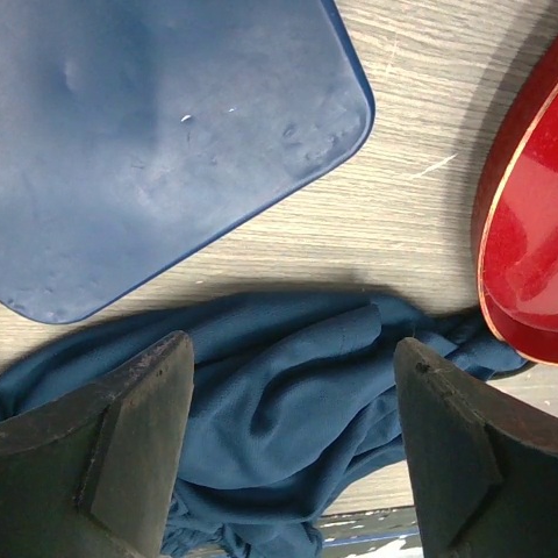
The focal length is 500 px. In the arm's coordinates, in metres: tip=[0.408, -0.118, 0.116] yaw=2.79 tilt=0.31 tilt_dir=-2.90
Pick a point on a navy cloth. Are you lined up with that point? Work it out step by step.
Navy cloth: pixel (294, 419)
Where the gripper would land: (240, 195)
Error right in the image ≈ 0.015 m
Error up in the image ≈ -0.121 m
Image right, in the arm's axes = (cos(yaw), sin(yaw)) = (cos(2.79), sin(2.79)) = (-0.939, 0.344)
Image up, in the arm's axes = (-sin(yaw), cos(yaw)) = (-0.344, -0.939)
Move = error right · image right + error up · image up = 0.015 · (-0.939, 0.344) + (-0.121) · (-0.344, -0.939) = (0.028, 0.119) m
Target = tip + move = (0.408, -0.118) + (0.028, 0.119) = (0.436, 0.001) m
Distance to move = √(0.028² + 0.119²) = 0.122 m
Lined up (within 0.02 m)? 0.122 ≥ 0.02, so no
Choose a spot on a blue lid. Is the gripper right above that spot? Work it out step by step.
Blue lid: pixel (58, 136)
Where the gripper would land: (240, 195)
Error right in the image ≈ -0.064 m
Error up in the image ≈ 0.034 m
Image right, in the arm's axes = (cos(yaw), sin(yaw)) = (cos(2.79), sin(2.79)) = (-0.939, 0.344)
Image up, in the arm's axes = (-sin(yaw), cos(yaw)) = (-0.344, -0.939)
Move = error right · image right + error up · image up = -0.064 · (-0.939, 0.344) + 0.034 · (-0.344, -0.939) = (0.048, -0.054) m
Target = tip + move = (0.408, -0.118) + (0.048, -0.054) = (0.456, -0.172) m
Distance to move = √(0.048² + (-0.054)²) = 0.072 m
Lined up (within 0.02 m)? 0.072 ≥ 0.02, so no
